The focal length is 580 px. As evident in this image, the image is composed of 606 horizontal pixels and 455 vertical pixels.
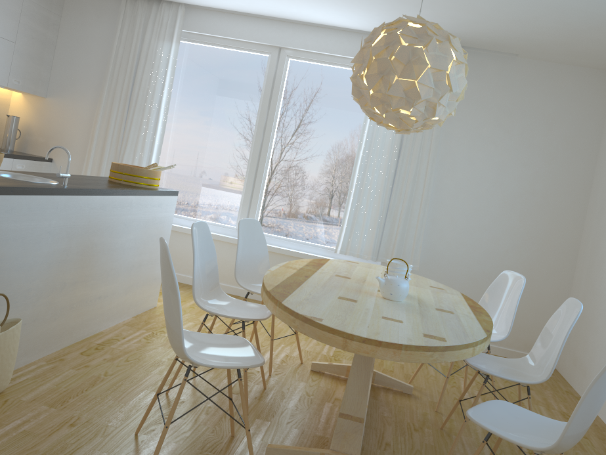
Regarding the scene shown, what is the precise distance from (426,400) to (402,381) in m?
0.19

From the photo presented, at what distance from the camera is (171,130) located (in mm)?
5858

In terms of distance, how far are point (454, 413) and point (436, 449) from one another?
0.61 metres

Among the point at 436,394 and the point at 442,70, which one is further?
the point at 436,394

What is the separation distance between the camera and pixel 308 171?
5.65 metres

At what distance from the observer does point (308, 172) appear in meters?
5.65

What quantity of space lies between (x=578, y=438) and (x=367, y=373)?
85 centimetres

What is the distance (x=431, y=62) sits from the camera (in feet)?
9.26

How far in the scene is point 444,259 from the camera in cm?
539

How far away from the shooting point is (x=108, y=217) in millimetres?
3652

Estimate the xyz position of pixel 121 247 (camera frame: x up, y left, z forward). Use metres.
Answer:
(-0.13, 1.21, 3.92)

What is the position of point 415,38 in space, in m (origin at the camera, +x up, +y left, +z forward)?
(0.95, -0.56, 2.85)

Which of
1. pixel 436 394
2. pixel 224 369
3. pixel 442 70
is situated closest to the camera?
pixel 442 70

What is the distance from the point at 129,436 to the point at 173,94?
3972mm

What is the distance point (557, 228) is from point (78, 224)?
13.2 ft

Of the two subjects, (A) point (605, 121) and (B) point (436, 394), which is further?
(A) point (605, 121)

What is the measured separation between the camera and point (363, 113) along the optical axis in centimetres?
553

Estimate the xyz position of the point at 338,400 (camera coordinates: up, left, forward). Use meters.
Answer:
(-1.01, -0.21, 3.50)

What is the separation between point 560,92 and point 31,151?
17.1ft

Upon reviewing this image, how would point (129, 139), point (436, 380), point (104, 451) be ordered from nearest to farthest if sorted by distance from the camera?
1. point (104, 451)
2. point (436, 380)
3. point (129, 139)

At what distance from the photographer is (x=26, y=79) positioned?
5613 millimetres

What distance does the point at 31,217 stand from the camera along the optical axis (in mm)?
2892
